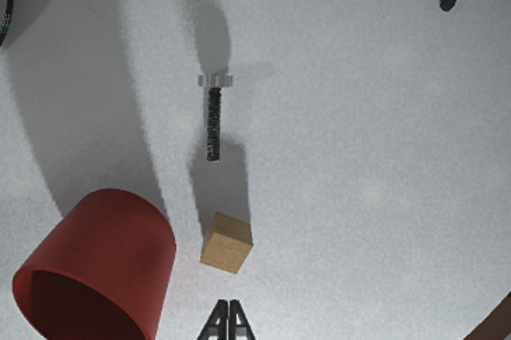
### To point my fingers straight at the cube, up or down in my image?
up

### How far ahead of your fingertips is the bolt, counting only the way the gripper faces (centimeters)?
roughly 4.5cm

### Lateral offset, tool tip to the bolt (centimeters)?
left: 0.7cm

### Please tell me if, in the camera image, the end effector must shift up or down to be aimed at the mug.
up

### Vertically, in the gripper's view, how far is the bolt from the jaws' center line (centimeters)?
up: 9.6cm

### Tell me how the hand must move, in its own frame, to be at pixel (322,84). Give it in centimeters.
right: 5.6cm, up: 11.1cm and forward: 6.1cm

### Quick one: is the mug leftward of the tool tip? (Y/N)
Y

